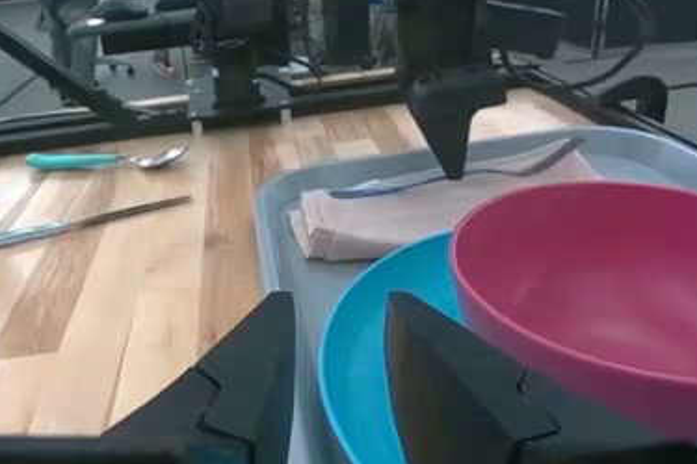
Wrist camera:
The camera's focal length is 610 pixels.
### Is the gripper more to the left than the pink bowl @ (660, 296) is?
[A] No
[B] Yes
[B]

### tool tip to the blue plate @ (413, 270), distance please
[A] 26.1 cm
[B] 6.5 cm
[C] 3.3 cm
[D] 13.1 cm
[A]

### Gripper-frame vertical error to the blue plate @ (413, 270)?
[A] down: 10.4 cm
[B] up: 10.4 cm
[A]

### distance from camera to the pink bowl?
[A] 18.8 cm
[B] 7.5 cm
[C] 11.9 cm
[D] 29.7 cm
[D]

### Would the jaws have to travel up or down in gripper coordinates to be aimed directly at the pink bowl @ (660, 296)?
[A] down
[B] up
[A]

